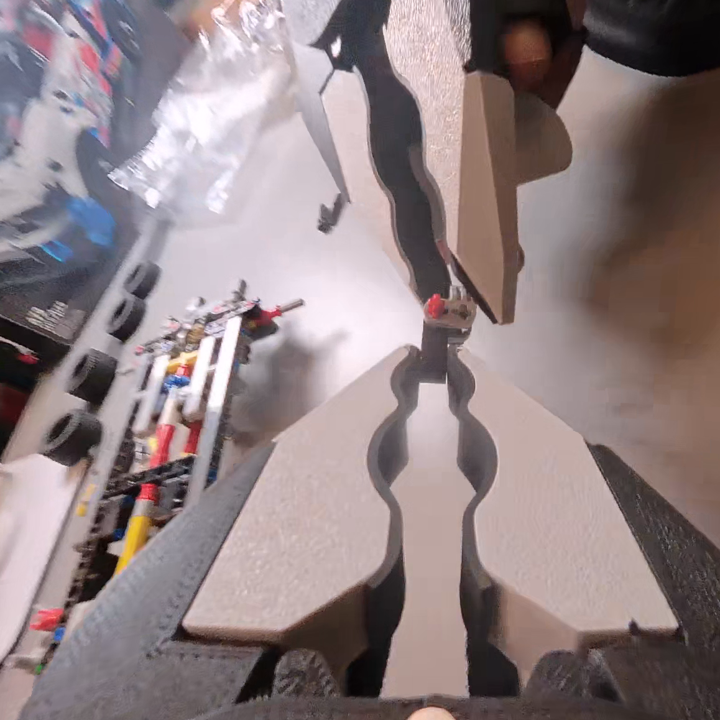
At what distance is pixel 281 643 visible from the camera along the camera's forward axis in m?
0.063

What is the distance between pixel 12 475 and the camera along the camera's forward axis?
507mm

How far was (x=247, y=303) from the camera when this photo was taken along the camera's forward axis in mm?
297

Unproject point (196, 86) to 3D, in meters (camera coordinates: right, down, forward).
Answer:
(-0.161, -0.281, 0.585)

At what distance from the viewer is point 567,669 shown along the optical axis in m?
0.053

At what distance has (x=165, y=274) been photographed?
51.8cm

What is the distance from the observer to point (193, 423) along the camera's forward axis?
0.927ft

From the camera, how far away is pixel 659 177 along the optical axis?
0.636 ft

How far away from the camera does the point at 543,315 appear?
0.658 feet

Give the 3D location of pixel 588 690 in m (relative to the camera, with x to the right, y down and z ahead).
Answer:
(0.028, 0.040, 0.054)

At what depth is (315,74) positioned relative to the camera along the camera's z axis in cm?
19.3

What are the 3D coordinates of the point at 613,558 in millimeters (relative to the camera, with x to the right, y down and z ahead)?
(38, 30, 66)
